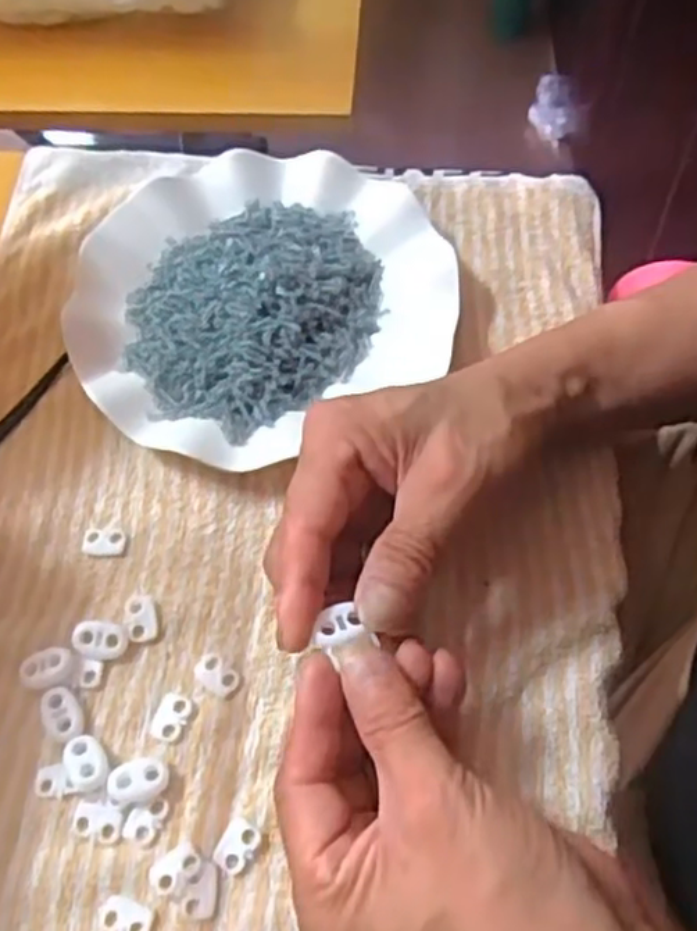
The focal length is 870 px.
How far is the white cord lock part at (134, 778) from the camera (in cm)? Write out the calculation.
Edges: (106, 780), (169, 780)
Real size ≈ 2.4 cm
Size in the image = 169 - 106 = 63 px
Distance from the camera = focal length * real size / size in the image = 870 * 2.4 / 63 = 33.1 cm
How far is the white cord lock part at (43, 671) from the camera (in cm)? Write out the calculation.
Edges: (19, 676), (74, 659)
Real size ≈ 2.3 cm
Size in the image = sqrt((74 - 19)^2 + (676 - 659)^2) = 58 px
Distance from the camera = focal length * real size / size in the image = 870 * 2.3 / 58 = 34.5 cm
